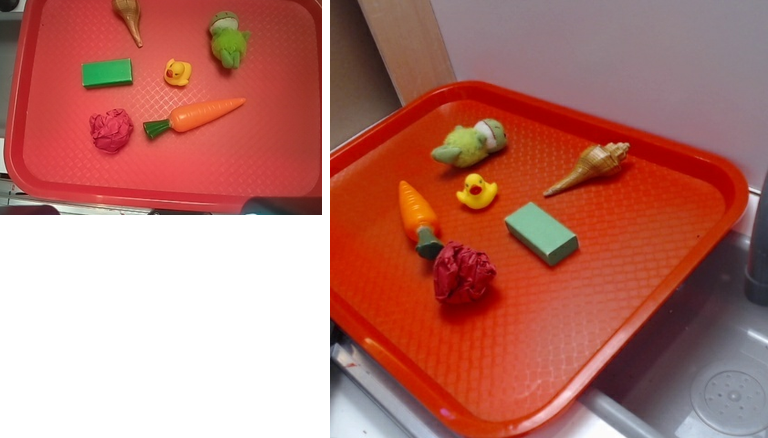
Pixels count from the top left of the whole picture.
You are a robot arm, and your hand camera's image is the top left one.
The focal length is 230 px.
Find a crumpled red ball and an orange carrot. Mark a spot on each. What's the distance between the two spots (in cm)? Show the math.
Crumpled red ball: pixel (110, 130), depth ≈ 24.3 cm
Orange carrot: pixel (198, 116), depth ≈ 26.4 cm
Difference in the image plane ≈ 10.0 cm
Depth difference = 26.4 − 24.3 = 2.1 cm
Total distance = √(difference in the image plane² + depth difference²) = √(10.0² + 2.1²) = 10.2 cm
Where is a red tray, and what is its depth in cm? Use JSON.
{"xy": [30, 169], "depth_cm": 28.7}
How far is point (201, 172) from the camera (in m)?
0.276
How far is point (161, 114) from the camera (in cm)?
28.4
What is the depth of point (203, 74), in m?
0.287
